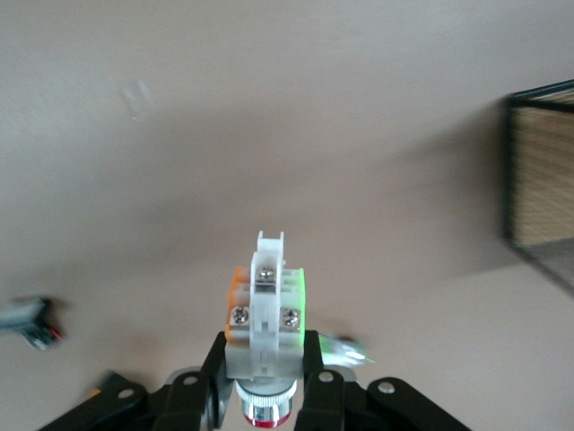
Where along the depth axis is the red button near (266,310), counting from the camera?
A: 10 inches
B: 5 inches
B
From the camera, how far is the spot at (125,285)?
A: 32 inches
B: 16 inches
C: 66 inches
B
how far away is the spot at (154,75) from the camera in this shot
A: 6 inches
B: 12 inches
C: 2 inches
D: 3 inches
B
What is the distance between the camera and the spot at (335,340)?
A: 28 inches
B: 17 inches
B
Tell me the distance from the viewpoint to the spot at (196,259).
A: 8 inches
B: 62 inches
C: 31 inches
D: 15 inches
D
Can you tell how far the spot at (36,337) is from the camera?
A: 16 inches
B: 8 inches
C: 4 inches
A
